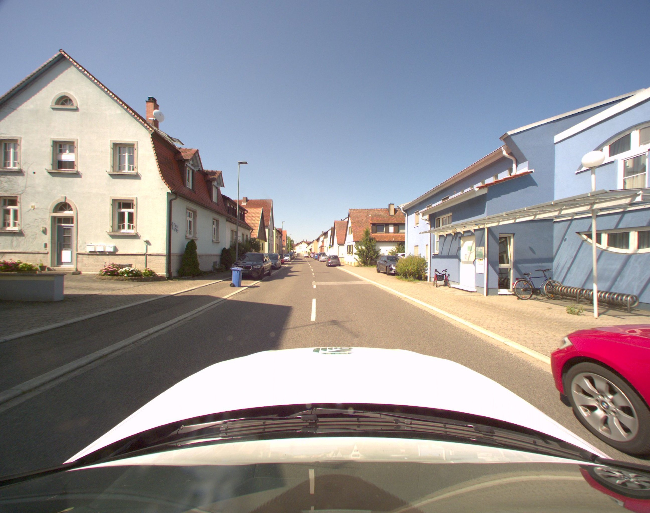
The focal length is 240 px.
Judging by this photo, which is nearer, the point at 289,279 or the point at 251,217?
the point at 289,279

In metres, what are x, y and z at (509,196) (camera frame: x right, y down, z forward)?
(6.57, -2.13, 8.89)

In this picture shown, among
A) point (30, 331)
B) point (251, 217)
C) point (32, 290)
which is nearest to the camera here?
point (30, 331)

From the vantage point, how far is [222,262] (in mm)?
20039

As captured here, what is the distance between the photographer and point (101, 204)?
1229 centimetres

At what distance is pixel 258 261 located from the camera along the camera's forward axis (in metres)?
15.6

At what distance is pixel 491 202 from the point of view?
29.2ft

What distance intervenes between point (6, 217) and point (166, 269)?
8569 millimetres

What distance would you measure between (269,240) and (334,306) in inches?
1548

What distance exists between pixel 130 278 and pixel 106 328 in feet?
26.0

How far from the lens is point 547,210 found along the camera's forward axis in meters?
6.72

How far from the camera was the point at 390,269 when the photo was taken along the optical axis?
17.4 metres

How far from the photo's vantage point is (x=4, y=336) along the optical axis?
4368 millimetres

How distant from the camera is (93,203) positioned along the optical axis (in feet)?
40.4

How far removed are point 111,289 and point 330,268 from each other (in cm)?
1952

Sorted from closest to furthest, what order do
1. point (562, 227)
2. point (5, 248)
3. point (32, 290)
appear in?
point (32, 290), point (562, 227), point (5, 248)

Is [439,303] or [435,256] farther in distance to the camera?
[435,256]

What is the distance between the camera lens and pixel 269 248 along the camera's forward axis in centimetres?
4472

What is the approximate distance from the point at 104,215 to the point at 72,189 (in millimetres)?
2015

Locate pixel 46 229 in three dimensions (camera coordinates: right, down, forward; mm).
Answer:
(-14250, -1274, 12221)

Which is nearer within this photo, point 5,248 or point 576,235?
point 576,235

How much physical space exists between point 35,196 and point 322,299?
51.2 ft

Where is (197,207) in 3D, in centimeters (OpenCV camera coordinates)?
(-870, -312, 1604)
